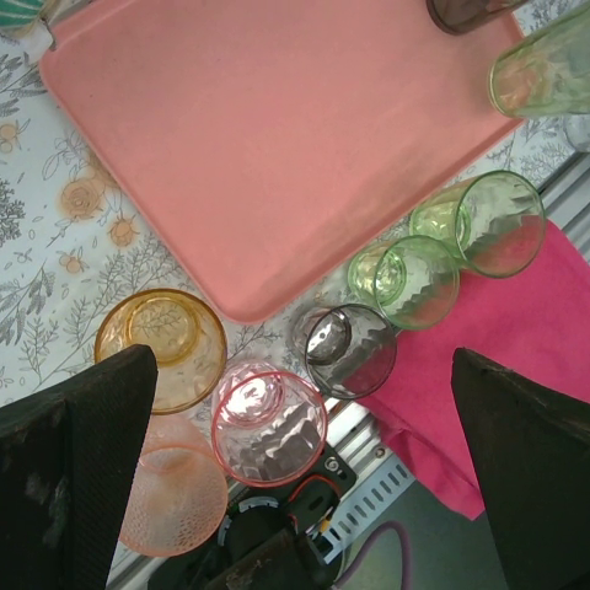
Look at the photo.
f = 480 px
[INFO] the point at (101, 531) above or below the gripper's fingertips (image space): below
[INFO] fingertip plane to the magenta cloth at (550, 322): 19 cm
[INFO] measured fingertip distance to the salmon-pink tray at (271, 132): 30 cm
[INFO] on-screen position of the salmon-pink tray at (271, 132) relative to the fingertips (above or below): above
